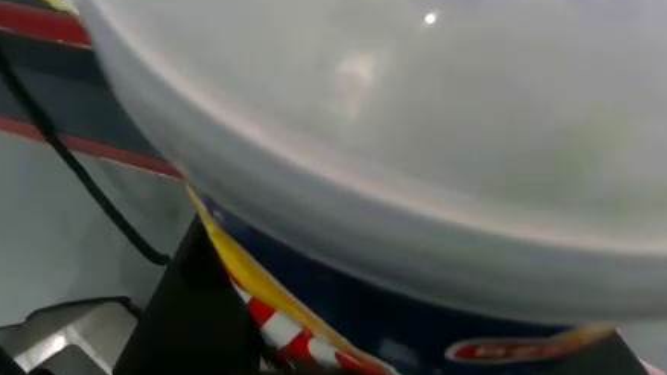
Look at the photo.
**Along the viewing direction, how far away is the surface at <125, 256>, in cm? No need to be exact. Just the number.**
105

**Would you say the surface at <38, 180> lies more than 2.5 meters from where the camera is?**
no

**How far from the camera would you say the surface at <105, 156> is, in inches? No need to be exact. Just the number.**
40

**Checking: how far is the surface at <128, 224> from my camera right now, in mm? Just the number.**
1071

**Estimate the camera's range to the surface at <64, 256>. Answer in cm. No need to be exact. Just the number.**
106

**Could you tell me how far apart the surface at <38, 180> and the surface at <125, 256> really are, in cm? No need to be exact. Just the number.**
27

